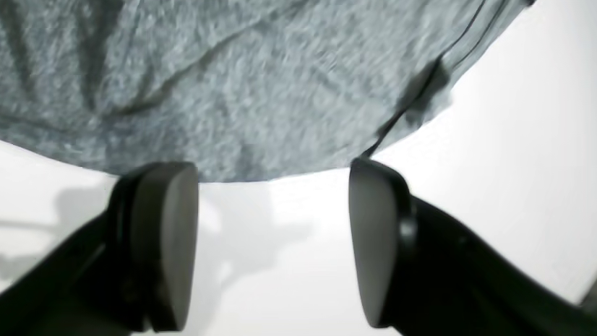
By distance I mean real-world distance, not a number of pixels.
Pixel 297,317 and pixel 496,332 are 27.1 cm apart.
The depth of pixel 40,226 is 20.6 cm.
Of pixel 496,332 and pixel 116,10, the camera is farther from pixel 116,10.
A straight line from pixel 155,113 to pixel 116,10 would be 5.6 cm long.
The 3D distance between pixel 171,69 and pixel 362,96 comes to 14.7 cm.
With pixel 171,69 set to zero depth, pixel 362,96 sits at 8.3 cm.
The depth gap between pixel 155,113 and the farther pixel 297,317 is 9.0 cm.
